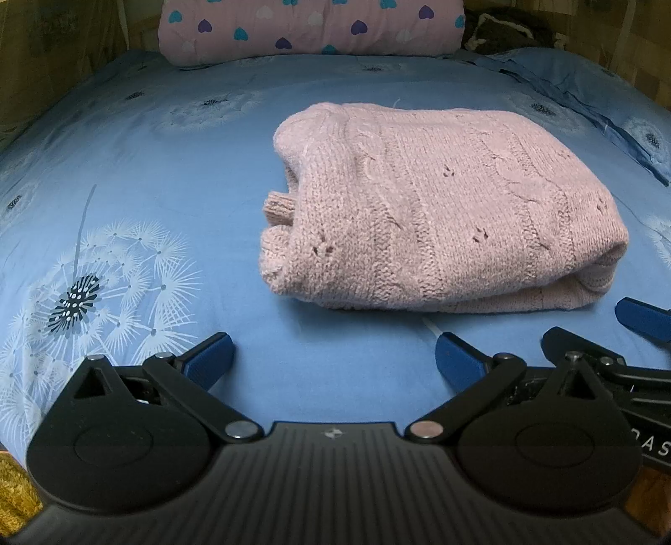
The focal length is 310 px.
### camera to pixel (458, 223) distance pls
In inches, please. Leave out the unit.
5.3

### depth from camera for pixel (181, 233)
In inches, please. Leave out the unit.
8.3

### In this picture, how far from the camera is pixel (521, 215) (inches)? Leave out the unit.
5.0

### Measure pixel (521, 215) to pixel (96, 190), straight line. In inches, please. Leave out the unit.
15.8

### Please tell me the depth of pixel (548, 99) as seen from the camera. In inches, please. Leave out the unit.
20.1

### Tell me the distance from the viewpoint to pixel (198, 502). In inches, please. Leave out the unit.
1.5

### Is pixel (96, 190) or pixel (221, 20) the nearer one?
pixel (96, 190)

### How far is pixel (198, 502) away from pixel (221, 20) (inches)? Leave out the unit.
36.4

